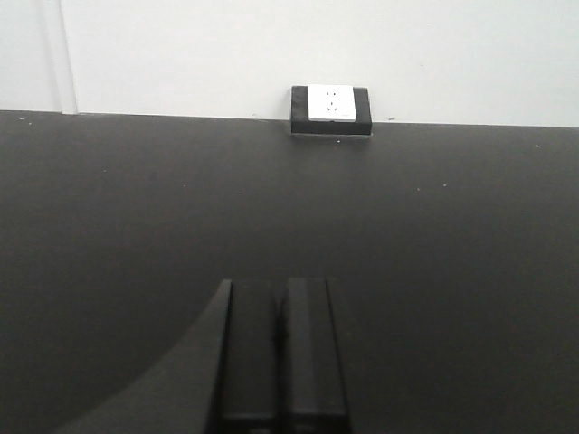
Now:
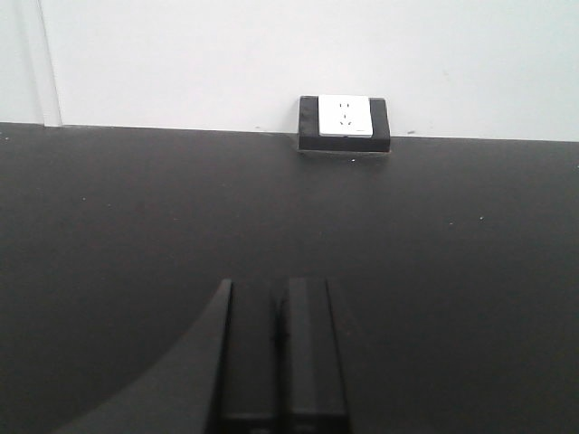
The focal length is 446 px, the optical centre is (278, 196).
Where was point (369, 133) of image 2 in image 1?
[353, 118]
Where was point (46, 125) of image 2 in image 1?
[63, 112]
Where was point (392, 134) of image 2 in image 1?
[374, 119]
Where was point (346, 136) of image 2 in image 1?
[332, 121]
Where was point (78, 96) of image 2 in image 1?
[92, 86]
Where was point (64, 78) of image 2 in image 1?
[80, 70]
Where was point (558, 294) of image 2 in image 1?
[499, 240]
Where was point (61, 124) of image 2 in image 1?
[77, 112]
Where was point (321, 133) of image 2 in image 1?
[310, 118]
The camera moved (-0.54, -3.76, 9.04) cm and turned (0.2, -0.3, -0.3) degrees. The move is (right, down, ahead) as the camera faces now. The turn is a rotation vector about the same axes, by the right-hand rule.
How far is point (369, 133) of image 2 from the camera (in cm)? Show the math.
Same point in image 1: (353, 118)
Lens distortion: small
Without the rotation = (353, 118) rotated by (-0.2, 0.3, 0.3) degrees = (356, 120)
Shift in x = 356 − 369 = -13 px
Pixels from centre = 356 − 278 = 78 px
Depth = (focal length × move right − pixels from centre × move ahead) / shift = (446 × (-0.54) − 78 × 9.04) / (-13) = (-240.84 − 705.12) / (-13) = -945.96 / (-13) = 72.8 cm
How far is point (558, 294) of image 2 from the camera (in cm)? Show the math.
Same point in image 1: (499, 240)
Lens distortion: small
Without the rotation = (499, 240) rotated by (-0.2, 0.3, 0.3) degrees = (502, 243)
Shift in x = 502 − 558 = -56 px
Pixels from centre = 502 − 278 = 224 px
Depth = (focal length × move right − pixels from centre × move ahead) / shift = (446 × (-0.54) − 224 × 9.04) / (-56) = (-240.84 − 2024.96) / (-56) = -2265.8 / (-56) = 40.5 cm
